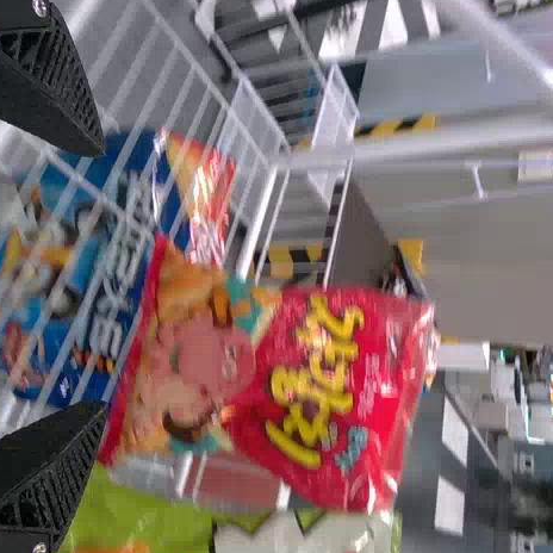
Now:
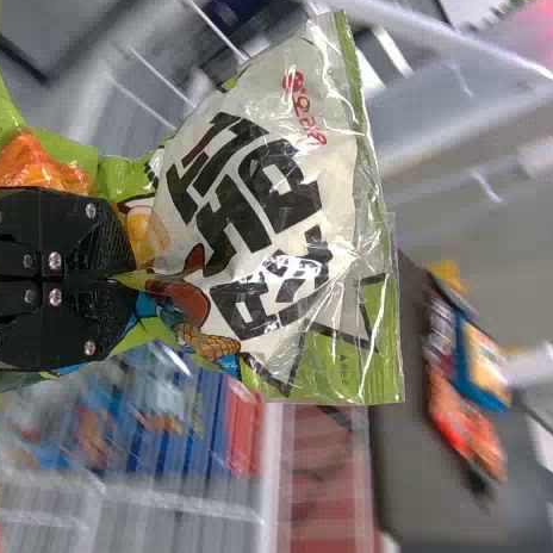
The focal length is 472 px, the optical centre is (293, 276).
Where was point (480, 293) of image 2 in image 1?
[438, 281]
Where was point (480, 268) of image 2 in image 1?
[446, 258]
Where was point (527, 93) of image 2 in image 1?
out of view
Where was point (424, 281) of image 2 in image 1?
[390, 255]
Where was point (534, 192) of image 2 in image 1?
[519, 199]
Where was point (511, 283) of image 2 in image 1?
[470, 279]
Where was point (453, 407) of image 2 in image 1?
hidden
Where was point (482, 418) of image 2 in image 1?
hidden
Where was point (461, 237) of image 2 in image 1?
[437, 223]
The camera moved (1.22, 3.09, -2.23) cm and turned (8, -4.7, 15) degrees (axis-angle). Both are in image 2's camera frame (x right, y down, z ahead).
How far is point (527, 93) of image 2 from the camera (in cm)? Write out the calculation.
Same point in image 1: out of view, so can't triangulate
Depth ≈ 42.8 cm
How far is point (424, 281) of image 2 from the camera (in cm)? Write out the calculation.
Same point in image 1: (390, 255)
Lens distortion: small
With the camera's turn undone = (390, 255) rotated by (-8, 4.7, -15) degrees = (430, 290)
Shift in y = 290 - 281 = 9 px, too small to triangulate
Depth ≈ 147.5 cm
